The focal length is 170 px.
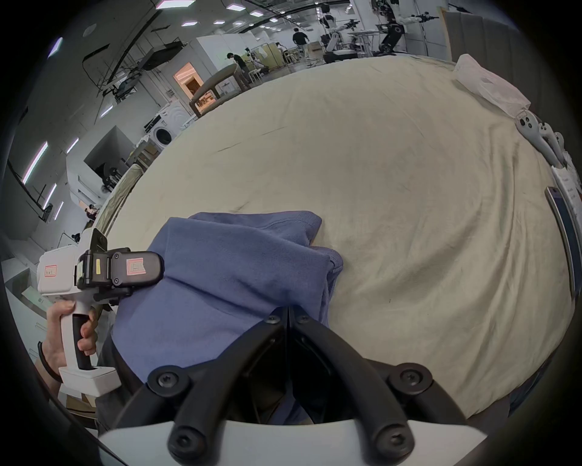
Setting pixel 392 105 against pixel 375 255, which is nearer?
pixel 375 255

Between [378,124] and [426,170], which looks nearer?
[426,170]

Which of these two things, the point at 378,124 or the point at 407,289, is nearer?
the point at 407,289

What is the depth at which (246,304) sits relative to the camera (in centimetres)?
11.8

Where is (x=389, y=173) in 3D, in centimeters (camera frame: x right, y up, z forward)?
(9.4, 5.8, 14.1)

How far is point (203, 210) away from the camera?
22.2 cm

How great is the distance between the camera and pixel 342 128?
0.662 ft

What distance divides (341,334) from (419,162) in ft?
0.565

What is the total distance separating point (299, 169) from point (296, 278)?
5.06 inches

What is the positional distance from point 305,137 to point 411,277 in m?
0.215

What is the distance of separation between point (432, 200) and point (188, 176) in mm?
416

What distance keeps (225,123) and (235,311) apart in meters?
0.523

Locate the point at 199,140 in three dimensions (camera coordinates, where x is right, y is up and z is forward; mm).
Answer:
(-307, 311, 467)

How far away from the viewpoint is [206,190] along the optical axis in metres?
0.250

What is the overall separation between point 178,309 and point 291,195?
0.158 m

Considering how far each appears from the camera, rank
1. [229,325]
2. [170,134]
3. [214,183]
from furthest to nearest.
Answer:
[170,134], [214,183], [229,325]

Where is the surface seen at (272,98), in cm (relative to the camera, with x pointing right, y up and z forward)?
(-5.7, 40.3, 41.0)

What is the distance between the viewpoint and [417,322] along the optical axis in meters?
0.080

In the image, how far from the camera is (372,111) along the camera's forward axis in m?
0.203

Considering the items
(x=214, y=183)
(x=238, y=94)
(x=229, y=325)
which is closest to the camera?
(x=229, y=325)

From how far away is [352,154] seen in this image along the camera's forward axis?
171 millimetres

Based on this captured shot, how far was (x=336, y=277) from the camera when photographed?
116mm

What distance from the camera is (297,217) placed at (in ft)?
0.495
